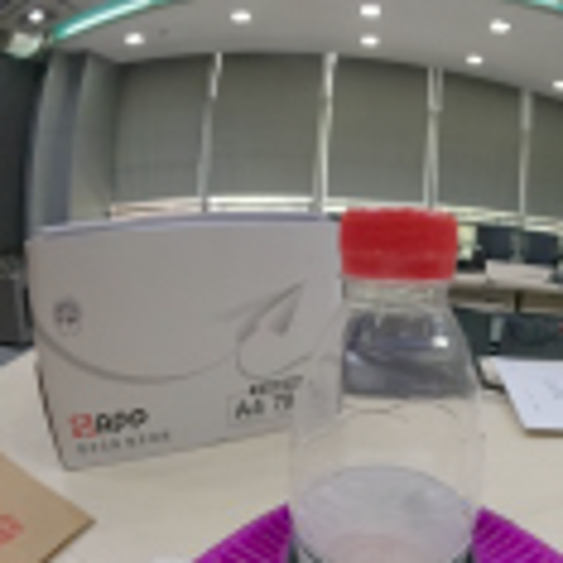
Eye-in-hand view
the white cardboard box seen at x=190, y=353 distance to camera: 0.38 m
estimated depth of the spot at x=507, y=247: 4.37 m
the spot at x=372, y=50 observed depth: 4.33 m
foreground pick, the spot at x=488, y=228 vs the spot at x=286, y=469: The spot at x=286, y=469
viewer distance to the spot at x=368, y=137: 4.80 m
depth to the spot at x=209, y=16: 3.49 m
